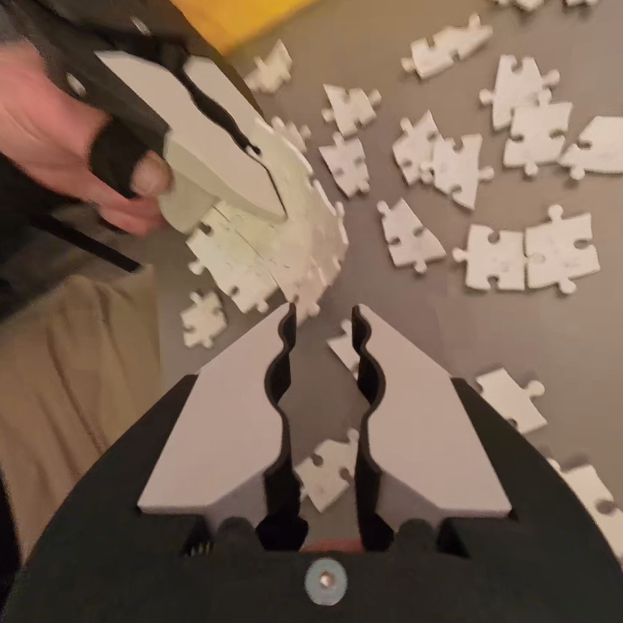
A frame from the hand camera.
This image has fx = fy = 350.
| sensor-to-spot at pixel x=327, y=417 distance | 173 mm |
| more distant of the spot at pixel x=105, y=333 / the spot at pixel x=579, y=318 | The spot at pixel x=105, y=333 |
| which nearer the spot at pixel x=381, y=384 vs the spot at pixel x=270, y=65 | The spot at pixel x=381, y=384 |
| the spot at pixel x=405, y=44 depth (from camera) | 231 mm |
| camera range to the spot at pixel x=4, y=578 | 216 mm |
